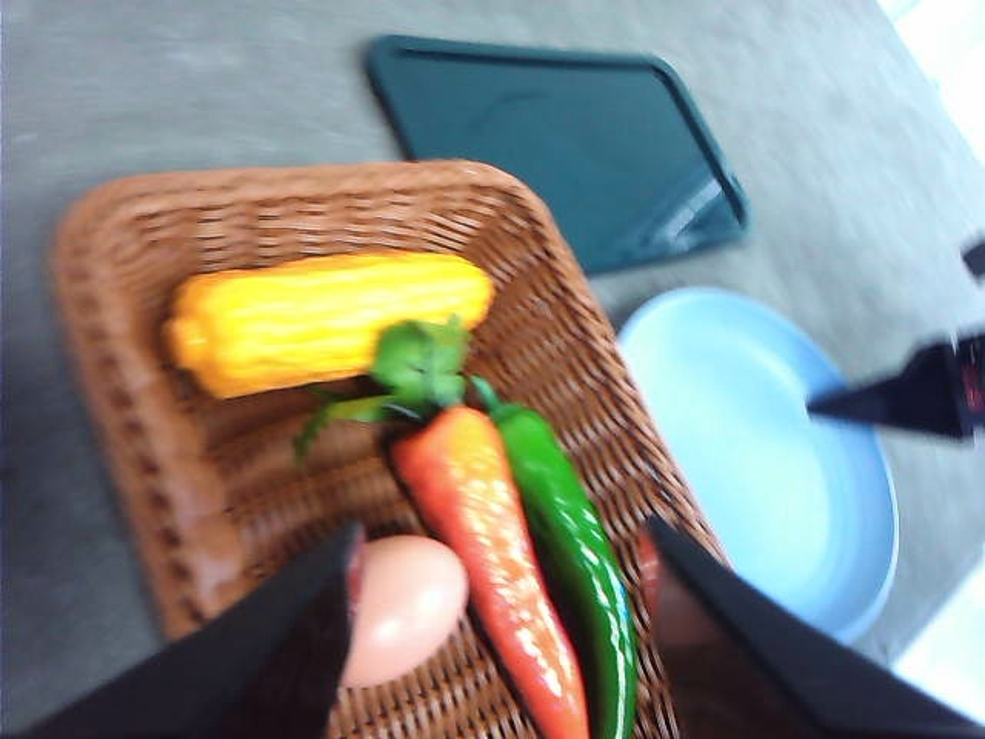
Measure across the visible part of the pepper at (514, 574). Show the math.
Physical size ≈ 12.2 cm
Edge pixels: (431, 423), (586, 705)
Size in the image = sqrt((586 - 431)^2 + (705 - 423)^2) = 322 px
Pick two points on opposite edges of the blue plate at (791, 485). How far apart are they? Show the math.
Physical size ≈ 22.2 cm
Edge pixels: (689, 290), (872, 623)
Size in the image = sqrt((872 - 689)^2 + (623 - 290)^2) = 380 px
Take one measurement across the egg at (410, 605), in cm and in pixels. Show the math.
Physical size ≈ 4.5 cm
Edge pixels: (398, 676), (422, 538)
Size in the image = sqrt((422 - 398)^2 + (676 - 538)^2) = 140 px
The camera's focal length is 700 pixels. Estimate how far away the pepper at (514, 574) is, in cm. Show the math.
Distance = focal length * physical size / size in the image = 700 * 12.2 / 322 = 26.5 cm
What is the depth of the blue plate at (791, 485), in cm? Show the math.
Distance = focal length * physical size / size in the image = 700 * 22.2 / 380 = 40.9 cm
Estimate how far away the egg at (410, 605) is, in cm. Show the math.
Distance = focal length * physical size / size in the image = 700 * 4.5 / 140 = 22.5 cm
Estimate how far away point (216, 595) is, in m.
0.192
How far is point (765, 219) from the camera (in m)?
0.544
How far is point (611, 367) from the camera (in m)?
0.303
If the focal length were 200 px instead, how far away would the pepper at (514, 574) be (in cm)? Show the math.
Distance = focal length * physical size / size in the image = 200 * 12.2 / 322 = 7.6 cm
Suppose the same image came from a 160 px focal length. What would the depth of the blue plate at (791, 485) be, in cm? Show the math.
Distance = focal length * physical size / size in the image = 160 * 22.2 / 380 = 9.3 cm
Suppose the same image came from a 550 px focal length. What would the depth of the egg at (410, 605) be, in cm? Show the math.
Distance = focal length * physical size / size in the image = 550 * 4.5 / 140 = 17.7 cm
